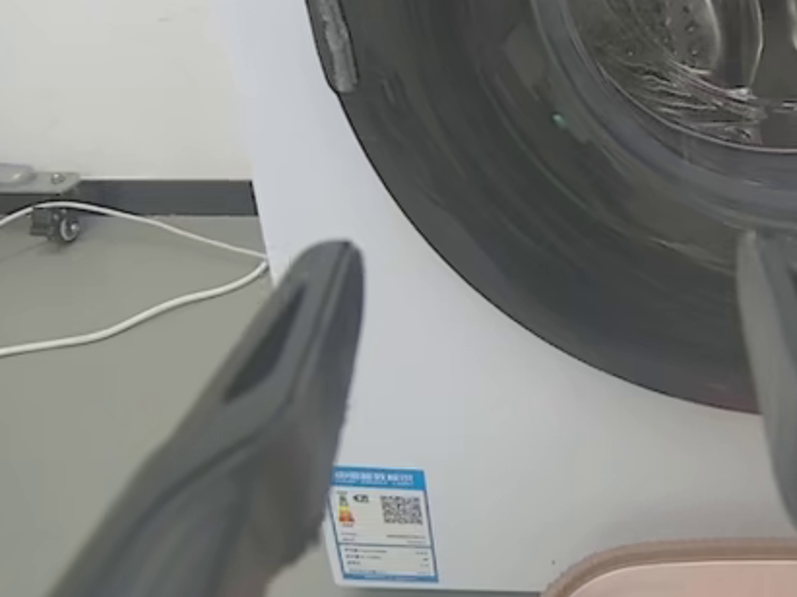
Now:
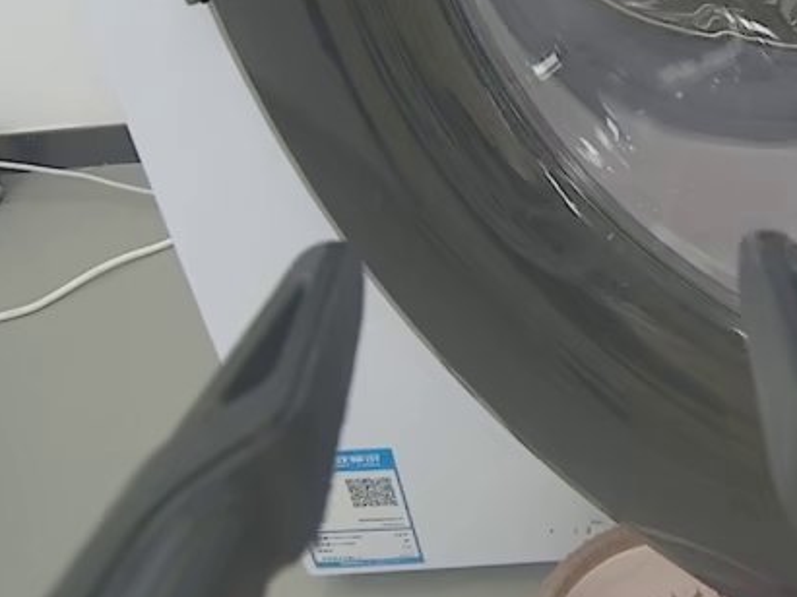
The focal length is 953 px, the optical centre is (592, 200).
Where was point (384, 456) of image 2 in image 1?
[416, 477]
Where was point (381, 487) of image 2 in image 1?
[410, 506]
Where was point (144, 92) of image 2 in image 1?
[269, 152]
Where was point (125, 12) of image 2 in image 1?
[265, 90]
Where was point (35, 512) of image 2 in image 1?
[92, 515]
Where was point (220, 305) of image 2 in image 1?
hidden
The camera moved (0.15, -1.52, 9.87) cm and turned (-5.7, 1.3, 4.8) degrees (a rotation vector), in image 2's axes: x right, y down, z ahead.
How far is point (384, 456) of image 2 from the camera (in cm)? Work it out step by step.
Same point in image 1: (416, 477)
Lens distortion: small
With the camera's turn undone = (416, 477) rotated by (5.7, -1.3, -4.8) degrees = (418, 392)
Parallax in y = 392 − 456 = -64 px
Pixels from centre = 392 − 200 = 192 px
Depth = (focal length × move down − pixels from centre × move ahead) / parallax = (953 × (-1.52) − 192 × 9.87) / (-64) = (-1448.56 − 1895.04) / (-64) = -3343.6 / (-64) = 52.2 cm
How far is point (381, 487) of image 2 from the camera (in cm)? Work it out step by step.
Same point in image 1: (410, 506)
Lens distortion: small
With the camera's turn undone = (410, 506) rotated by (5.7, -1.3, -4.8) degrees = (415, 420)
Parallax in y = 420 − 487 = -67 px
Pixels from centre = 420 − 200 = 220 px
Depth = (focal length × move down − pixels from centre × move ahead) / parallax = (953 × (-1.52) − 220 × 9.87) / (-67) = (-1448.56 − 2171.4) / (-67) = -3619.96 / (-67) = 54.0 cm
